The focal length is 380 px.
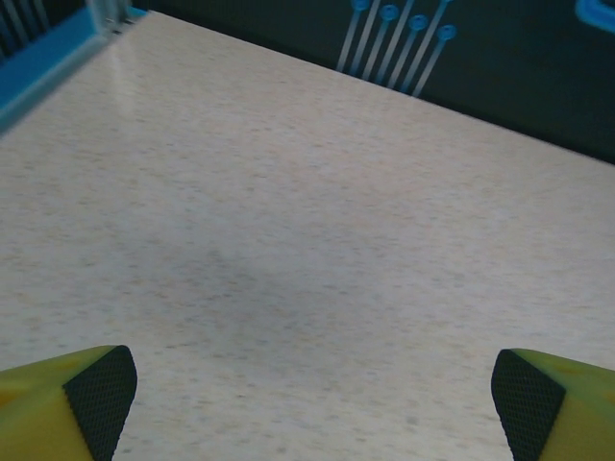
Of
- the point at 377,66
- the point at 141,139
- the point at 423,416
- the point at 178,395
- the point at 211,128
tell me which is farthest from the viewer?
the point at 377,66

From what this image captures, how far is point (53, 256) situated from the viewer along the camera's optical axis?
27.7 centimetres

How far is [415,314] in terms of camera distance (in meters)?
0.31

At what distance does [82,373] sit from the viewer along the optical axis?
0.07m

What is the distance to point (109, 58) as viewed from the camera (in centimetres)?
42.2

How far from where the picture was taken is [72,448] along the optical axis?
2.81 inches

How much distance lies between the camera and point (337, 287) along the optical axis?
31.3 cm

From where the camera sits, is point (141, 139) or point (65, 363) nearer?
point (65, 363)

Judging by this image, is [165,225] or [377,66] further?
[377,66]

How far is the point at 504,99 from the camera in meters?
0.49

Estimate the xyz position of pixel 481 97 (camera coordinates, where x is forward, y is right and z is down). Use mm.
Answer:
(498, 234, -178)

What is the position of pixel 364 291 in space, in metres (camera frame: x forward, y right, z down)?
(0.316, 0.048, 0.052)

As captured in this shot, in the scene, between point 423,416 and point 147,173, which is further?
point 147,173

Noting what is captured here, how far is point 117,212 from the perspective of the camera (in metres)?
0.31

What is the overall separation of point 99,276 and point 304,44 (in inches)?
15.21

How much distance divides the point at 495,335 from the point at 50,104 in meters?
0.47

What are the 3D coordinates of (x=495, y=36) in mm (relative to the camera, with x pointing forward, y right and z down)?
(441, 224, -230)

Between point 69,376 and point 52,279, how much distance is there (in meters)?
0.24

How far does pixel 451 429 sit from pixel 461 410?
0.02 meters

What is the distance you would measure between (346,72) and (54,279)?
421 millimetres

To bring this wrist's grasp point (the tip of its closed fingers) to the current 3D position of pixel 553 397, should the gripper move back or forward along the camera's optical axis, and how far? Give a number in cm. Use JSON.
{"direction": "back", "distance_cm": 2.2}

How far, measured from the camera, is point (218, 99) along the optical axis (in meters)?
0.42

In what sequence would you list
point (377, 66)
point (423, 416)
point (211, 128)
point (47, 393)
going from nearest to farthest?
1. point (47, 393)
2. point (423, 416)
3. point (211, 128)
4. point (377, 66)

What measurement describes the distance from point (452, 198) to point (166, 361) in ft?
1.05

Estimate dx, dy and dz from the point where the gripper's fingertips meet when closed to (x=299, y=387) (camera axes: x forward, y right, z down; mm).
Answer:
(168, -7, 76)

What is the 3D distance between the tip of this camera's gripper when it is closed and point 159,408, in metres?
0.19

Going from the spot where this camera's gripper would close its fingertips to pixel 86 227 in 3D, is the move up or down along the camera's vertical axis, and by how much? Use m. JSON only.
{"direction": "up", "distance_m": 0.037}
